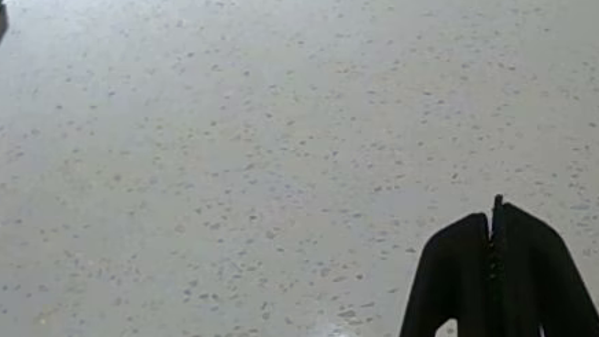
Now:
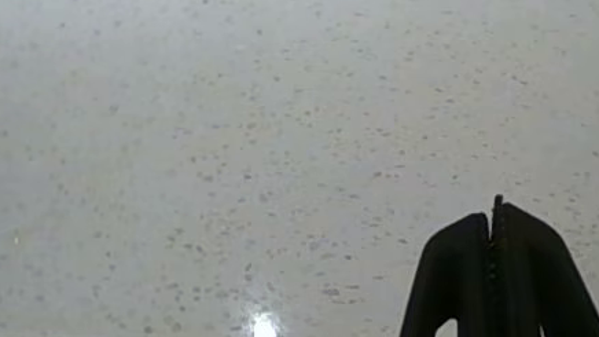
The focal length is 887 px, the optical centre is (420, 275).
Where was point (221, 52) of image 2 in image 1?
[212, 101]
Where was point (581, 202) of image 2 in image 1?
[585, 176]
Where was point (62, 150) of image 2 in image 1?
[74, 227]
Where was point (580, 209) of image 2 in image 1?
[584, 184]
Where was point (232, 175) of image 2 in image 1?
[238, 218]
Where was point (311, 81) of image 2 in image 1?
[302, 111]
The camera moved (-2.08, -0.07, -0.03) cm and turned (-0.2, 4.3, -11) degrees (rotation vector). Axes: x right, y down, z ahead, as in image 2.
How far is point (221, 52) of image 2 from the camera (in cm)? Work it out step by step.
Match in image 1: (212, 101)
Lens distortion: small
With the camera's turn undone = (212, 101) rotated by (0.2, -4.3, 11) degrees = (179, 51)
Parallax in x = 179 − 221 = -42 px
Pixels from centre = 179 − 420 = -241 px
Depth = (focal length × move right − pixels from centre × move ahead) ÷ parallax = (887 × (-2.08) − (-241) × (-0.03)) ÷ (-42) = (-1844.96 − 7.23) ÷ (-42) = -1852.19 ÷ (-42) = 44.1 cm
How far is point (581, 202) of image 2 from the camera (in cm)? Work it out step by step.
Match in image 1: (585, 176)
Lens distortion: small
With the camera's turn undone = (585, 176) rotated by (0.2, -4.3, 11) degrees = (533, 201)
Parallax in x = 533 − 581 = -48 px
Pixels from centre = 533 − 420 = 113 px
Depth = (focal length × move right − pixels from centre × move ahead) ÷ parallax = (887 × (-2.08) − 113 × (-0.03)) ÷ (-48) = (-1844.96 − (-3.39)) ÷ (-48) = -1841.57 ÷ (-48) = 38.4 cm
